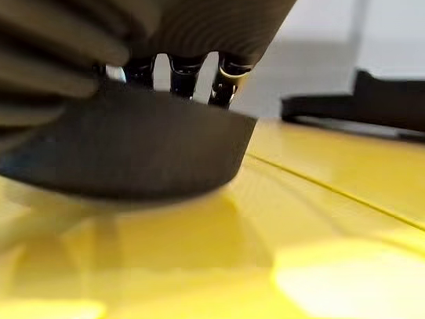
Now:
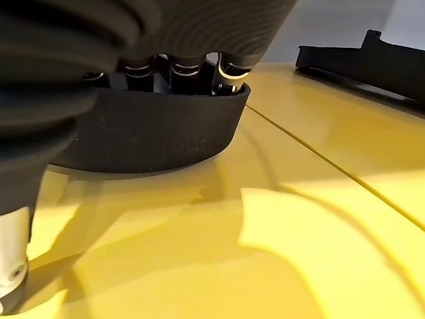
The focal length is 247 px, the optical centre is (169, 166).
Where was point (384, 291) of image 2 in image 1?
out of view
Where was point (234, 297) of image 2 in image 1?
out of view
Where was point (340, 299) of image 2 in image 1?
out of view
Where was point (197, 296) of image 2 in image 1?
out of view
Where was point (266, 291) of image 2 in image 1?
out of view
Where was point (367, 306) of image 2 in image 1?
out of view
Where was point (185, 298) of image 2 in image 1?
out of view
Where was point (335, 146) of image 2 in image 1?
[362, 186]
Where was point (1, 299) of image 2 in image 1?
out of view
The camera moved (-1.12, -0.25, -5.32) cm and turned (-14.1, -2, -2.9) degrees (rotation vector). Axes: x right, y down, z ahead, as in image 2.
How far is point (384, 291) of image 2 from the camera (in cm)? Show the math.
Match in image 1: out of view, so can't triangulate
Depth by eye ≈ 9.6 cm
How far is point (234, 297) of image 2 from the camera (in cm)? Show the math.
Match in image 1: out of view, so can't triangulate
Depth by eye ≈ 9.4 cm
